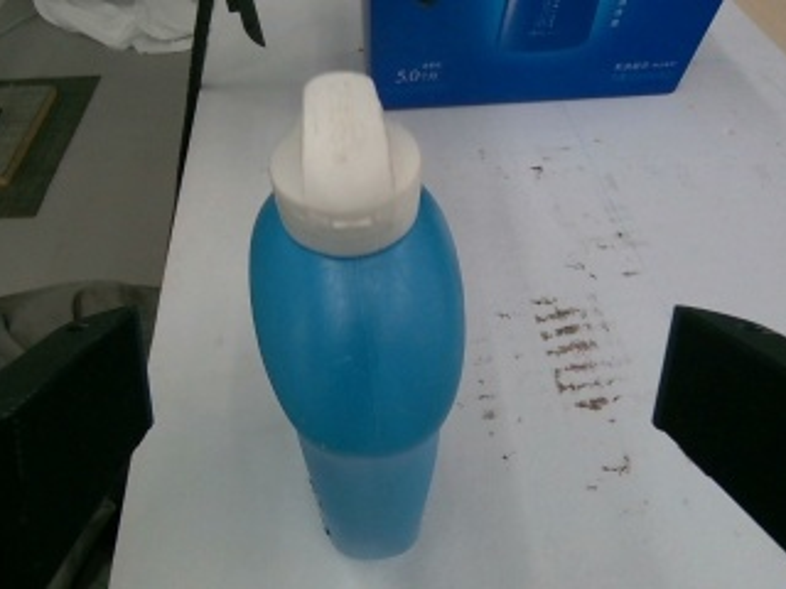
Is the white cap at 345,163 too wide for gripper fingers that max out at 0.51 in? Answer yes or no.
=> yes
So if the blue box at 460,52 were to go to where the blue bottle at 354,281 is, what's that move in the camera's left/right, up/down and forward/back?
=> 3.1 in left, 6.9 in down, 10.8 in back
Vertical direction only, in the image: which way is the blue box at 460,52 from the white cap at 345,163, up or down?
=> up
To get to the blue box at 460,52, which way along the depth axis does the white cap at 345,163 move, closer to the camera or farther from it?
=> farther
